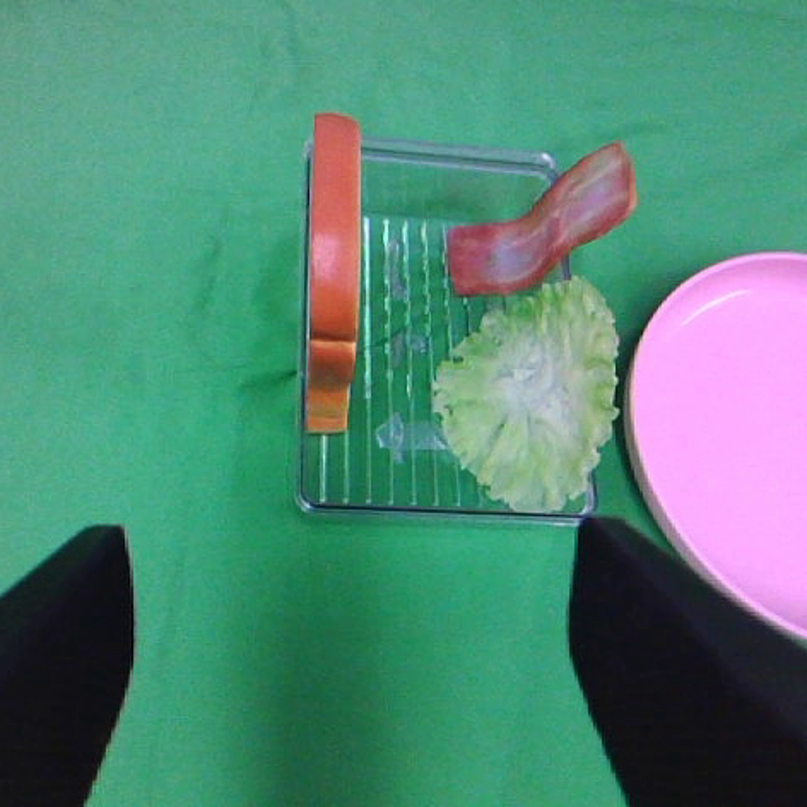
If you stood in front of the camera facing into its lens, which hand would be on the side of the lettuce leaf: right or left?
Left.
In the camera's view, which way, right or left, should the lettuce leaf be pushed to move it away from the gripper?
Right.
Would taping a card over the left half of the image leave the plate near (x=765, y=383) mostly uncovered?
Yes.
